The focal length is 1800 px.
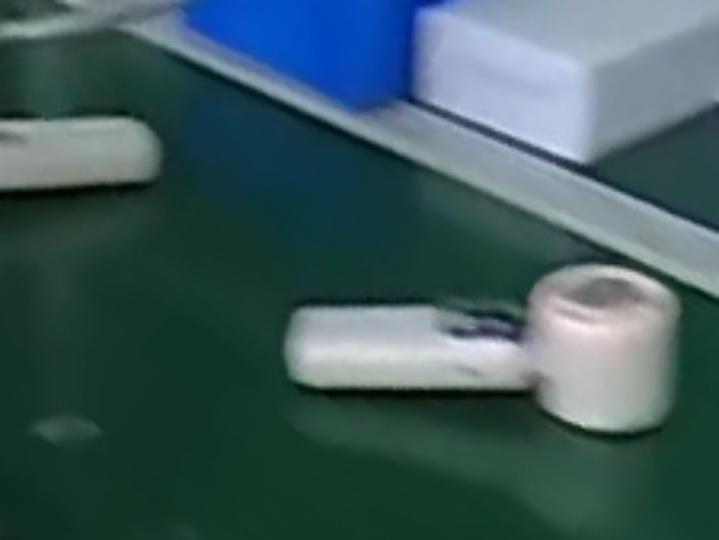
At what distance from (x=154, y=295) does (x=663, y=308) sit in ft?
1.051

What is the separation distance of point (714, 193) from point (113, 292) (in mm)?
343

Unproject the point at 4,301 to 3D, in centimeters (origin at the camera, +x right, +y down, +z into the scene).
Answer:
(-20.0, 1.8, 100.6)

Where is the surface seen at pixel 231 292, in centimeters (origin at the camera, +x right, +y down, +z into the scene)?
(-7.1, 1.3, 100.6)

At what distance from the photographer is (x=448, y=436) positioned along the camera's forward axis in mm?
841

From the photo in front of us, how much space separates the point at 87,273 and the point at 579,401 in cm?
32.7

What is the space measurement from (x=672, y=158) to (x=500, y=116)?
0.102 m

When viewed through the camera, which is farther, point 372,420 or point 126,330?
point 126,330

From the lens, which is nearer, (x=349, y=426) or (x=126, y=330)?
(x=349, y=426)

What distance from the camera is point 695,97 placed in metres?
1.081

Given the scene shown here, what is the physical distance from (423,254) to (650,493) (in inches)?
8.27

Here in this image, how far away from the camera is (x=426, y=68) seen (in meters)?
1.068

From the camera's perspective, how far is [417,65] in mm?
1078

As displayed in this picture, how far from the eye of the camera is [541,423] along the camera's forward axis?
2.787ft

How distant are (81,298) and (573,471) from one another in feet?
1.011

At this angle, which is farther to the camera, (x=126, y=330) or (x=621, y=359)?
(x=126, y=330)

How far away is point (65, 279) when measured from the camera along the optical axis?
3.302 ft

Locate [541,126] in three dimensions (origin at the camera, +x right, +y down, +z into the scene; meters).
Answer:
(0.102, -0.081, 1.027)

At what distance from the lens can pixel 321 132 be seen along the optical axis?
100.4 cm

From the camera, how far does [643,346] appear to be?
31.29 inches

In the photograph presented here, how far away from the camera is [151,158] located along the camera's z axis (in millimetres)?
1001
